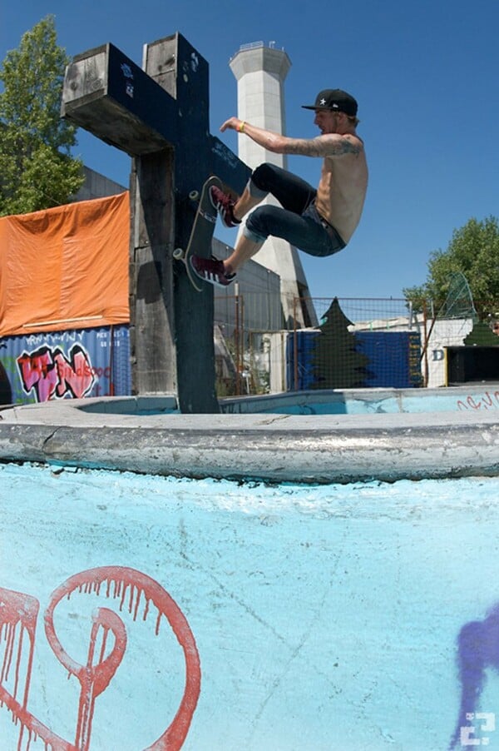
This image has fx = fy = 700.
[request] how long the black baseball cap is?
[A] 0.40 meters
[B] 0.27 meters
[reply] B
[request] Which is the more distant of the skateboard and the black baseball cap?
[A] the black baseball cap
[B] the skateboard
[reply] B
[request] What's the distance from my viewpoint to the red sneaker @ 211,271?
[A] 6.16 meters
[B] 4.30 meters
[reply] B
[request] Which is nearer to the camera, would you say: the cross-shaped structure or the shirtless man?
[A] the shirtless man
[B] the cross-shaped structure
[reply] A
